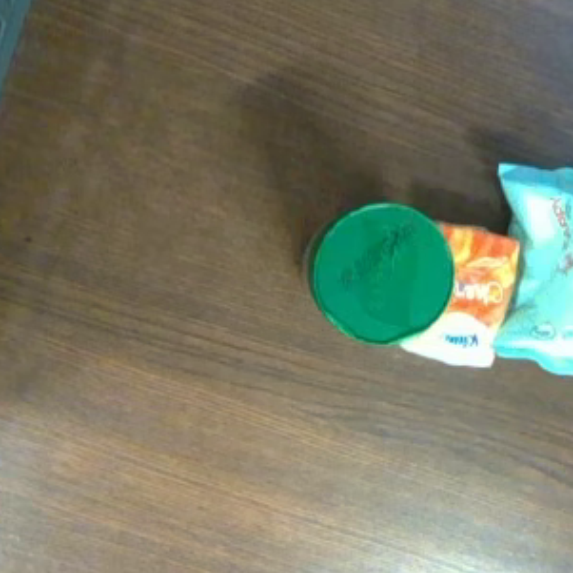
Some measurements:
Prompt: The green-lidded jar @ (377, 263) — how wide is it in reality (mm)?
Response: Roughly 66 mm.

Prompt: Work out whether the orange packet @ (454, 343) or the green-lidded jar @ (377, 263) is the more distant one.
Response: The orange packet is farther.

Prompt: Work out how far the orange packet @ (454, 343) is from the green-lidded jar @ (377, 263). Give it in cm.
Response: Straight line: 8.6 cm.

